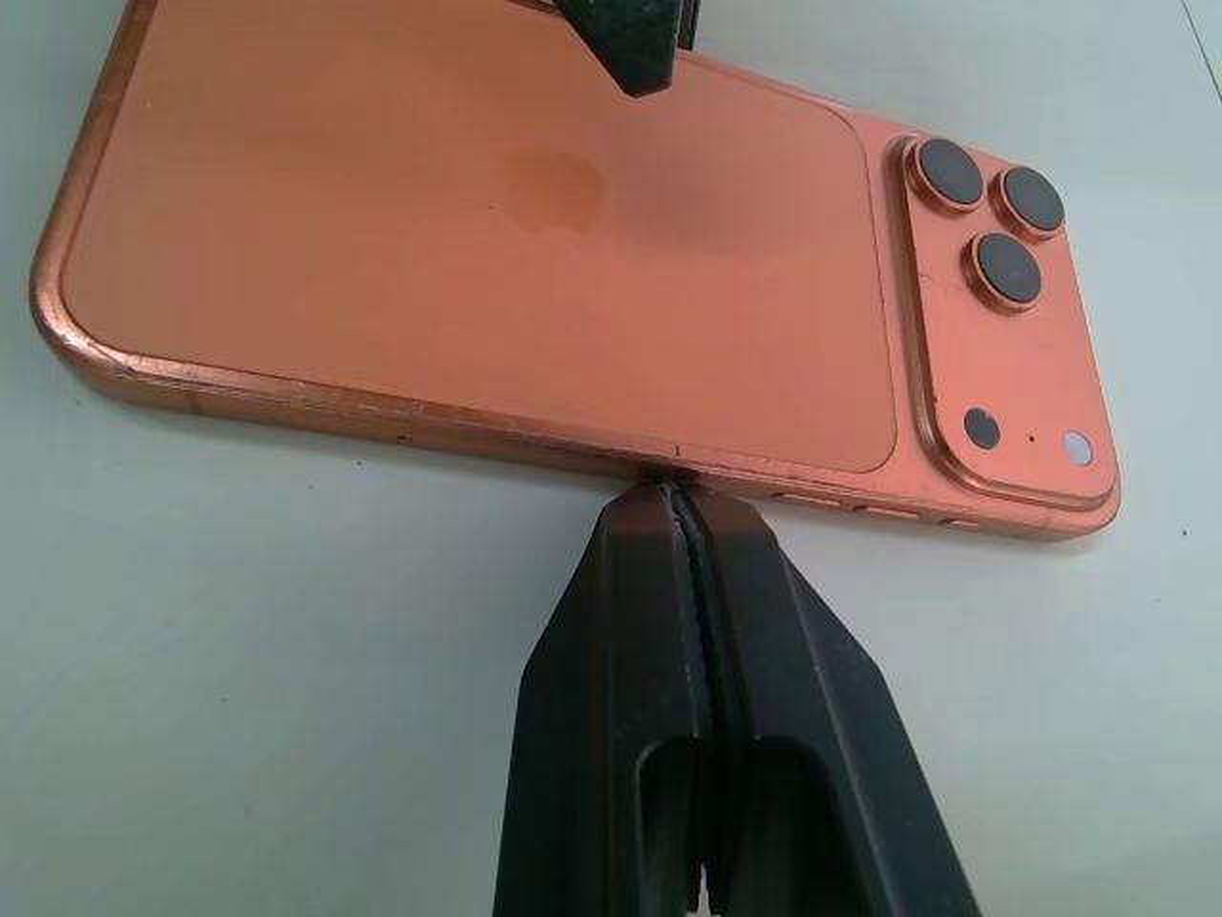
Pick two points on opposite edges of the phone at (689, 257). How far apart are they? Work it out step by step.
Actual size ≈ 14.9 cm
Edges: (71, 164), (1085, 317)
Size in pixels = sqrt((1085 - 71)^2 + (317 - 164)^2) = 1025 px
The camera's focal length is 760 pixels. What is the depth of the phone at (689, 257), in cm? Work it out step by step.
Depth = focal length * actual size / size in pixels = 760 * 14.9 / 1025 = 11.0 cm
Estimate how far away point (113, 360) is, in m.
0.079
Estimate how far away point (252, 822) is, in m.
0.080
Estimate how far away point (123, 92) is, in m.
0.087
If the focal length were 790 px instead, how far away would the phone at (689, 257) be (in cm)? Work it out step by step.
Depth = focal length * actual size / size in pixels = 790 * 14.9 / 1025 = 11.5 cm
